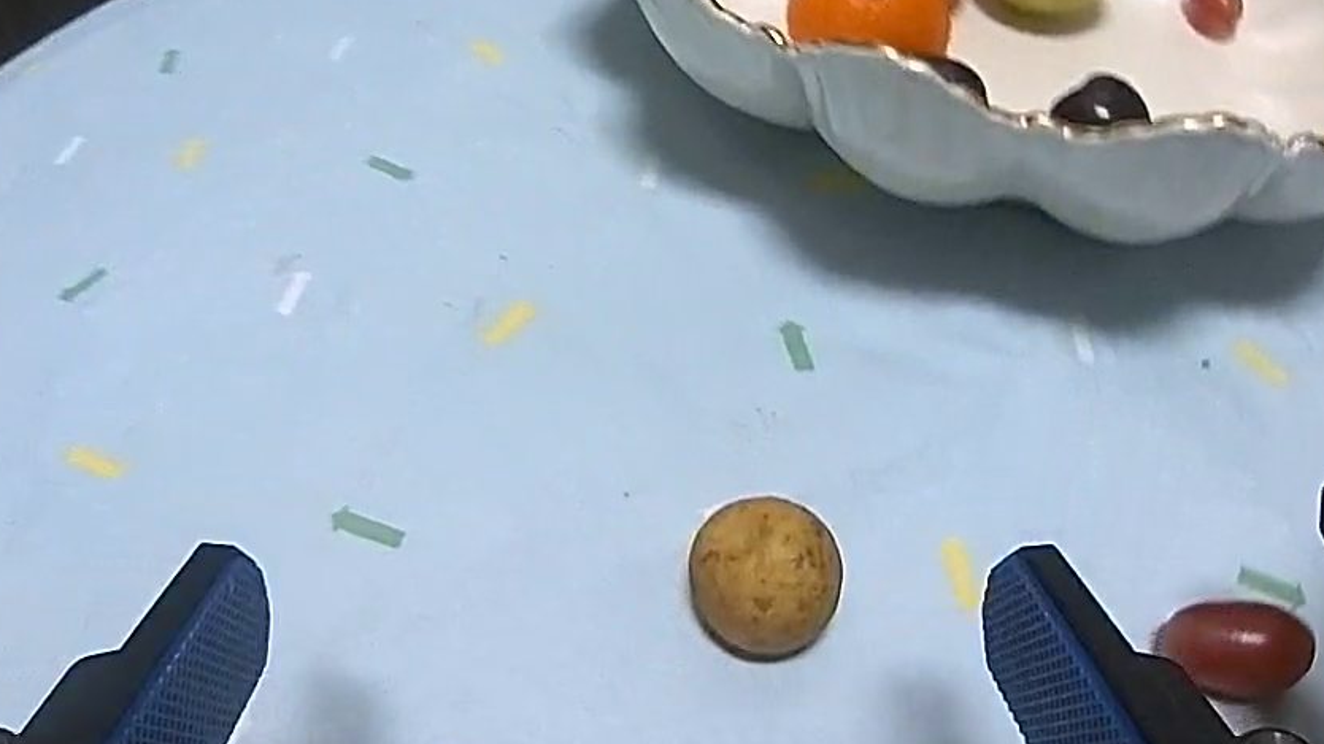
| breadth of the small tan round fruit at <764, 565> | 2.5 cm. |
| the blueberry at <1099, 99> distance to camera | 21.7 cm. |
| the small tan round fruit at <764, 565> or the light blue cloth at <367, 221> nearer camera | The small tan round fruit. |
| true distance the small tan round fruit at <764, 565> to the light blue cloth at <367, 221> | 14.2 cm. |
